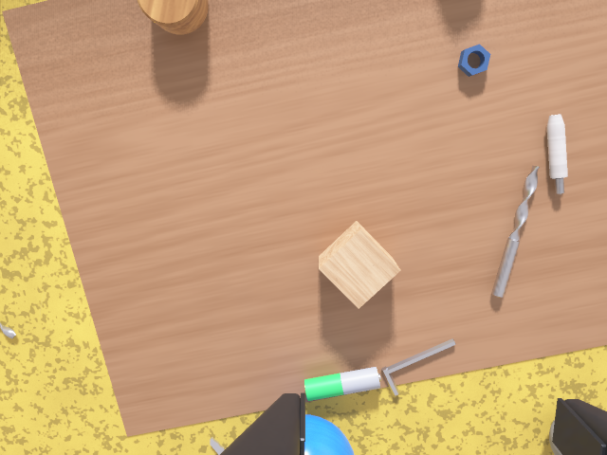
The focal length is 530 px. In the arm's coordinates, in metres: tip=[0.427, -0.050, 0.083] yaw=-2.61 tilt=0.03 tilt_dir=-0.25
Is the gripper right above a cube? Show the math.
Cube: pixel (358, 264)
Where the gripper would land: (363, 257)
Error right in the image ≈ -0.003 m
Error up in the image ≈ -0.005 m
Image right, in the arm's axes = (cos(yaw), sin(yaw)) = (cos(-2.61), sin(-2.61)) = (-0.862, -0.507)
Image up, in the arm's axes = (-sin(yaw), cos(yaw)) = (0.507, -0.862)
Move = error right · image right + error up · image up = -0.003 · (-0.862, -0.507) + (-0.005) · (0.507, -0.862) = (0.000, 0.006) m
New position = tip + move = (0.427, -0.050) + (0.000, 0.006) = (0.427, -0.044) m
Distance to move = √(0.000² + 0.006²) = 0.006 m
Lined up (within 0.02 m)? 0.006 < 0.02, so yes
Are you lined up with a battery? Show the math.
Battery: pixel (342, 383)
Where the gripper would land: (363, 257)
Error right in the image ≈ -0.008 m
Error up in the image ≈ -0.092 m
Image right, in the arm's axes = (cos(yaw), sin(yaw)) = (cos(-2.61), sin(-2.61)) = (-0.862, -0.507)
Image up, in the arm's axes = (-sin(yaw), cos(yaw)) = (0.507, -0.862)
Move = error right · image right + error up · image up = -0.008 · (-0.862, -0.507) + (-0.092) · (0.507, -0.862) = (-0.040, 0.083) m
New position = tip + move = (0.427, -0.050) + (-0.040, 0.083) = (0.387, 0.033) m
Distance to move = √((-0.040)² + 0.083²) = 0.092 m
Lined up (within 0.02 m)? 0.092 ≥ 0.02, so no
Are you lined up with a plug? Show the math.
Plug: pixel (557, 152)
Where the gripper would land: (363, 257)
Error right in the image ≈ 0.119 m
Error up in the image ≈ 0.063 m
Image right, in the arm's axes = (cos(yaw), sin(yaw)) = (cos(-2.61), sin(-2.61)) = (-0.862, -0.507)
Image up, in the arm's axes = (-sin(yaw), cos(yaw)) = (0.507, -0.862)
Move = error right · image right + error up · image up = 0.119 · (-0.862, -0.507) + 0.063 · (0.507, -0.862) = (-0.071, -0.115) m
New position = tip + move = (0.427, -0.050) + (-0.071, -0.115) = (0.356, -0.165) m
Distance to move = √((-0.071)² + (-0.115)²) = 0.135 m
Lined up (within 0.02 m)? 0.135 ≥ 0.02, so no
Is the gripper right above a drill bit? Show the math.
Drill bit: pixel (514, 236)
Where the gripper would land: (363, 257)
Error right in the image ≈ 0.099 m
Error up in the image ≈ 0.009 m
Image right, in the arm's axes = (cos(yaw), sin(yaw)) = (cos(-2.61), sin(-2.61)) = (-0.862, -0.507)
Image up, in the arm's axes = (-sin(yaw), cos(yaw)) = (0.507, -0.862)
Move = error right · image right + error up · image up = 0.099 · (-0.862, -0.507) + 0.009 · (0.507, -0.862) = (-0.081, -0.058) m
New position = tip + move = (0.427, -0.050) + (-0.081, -0.058) = (0.346, -0.108) m
Distance to move = √((-0.081)² + (-0.058)²) = 0.100 m
Lined up (within 0.02 m)? 0.100 ≥ 0.02, so no
